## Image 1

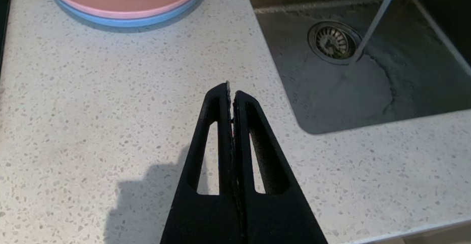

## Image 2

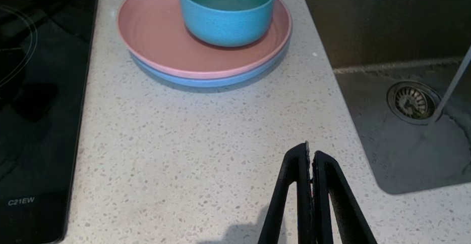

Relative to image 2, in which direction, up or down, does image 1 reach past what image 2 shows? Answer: down
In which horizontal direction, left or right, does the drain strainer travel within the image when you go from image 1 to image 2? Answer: right
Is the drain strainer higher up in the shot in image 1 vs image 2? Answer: yes
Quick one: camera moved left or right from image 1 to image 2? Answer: left
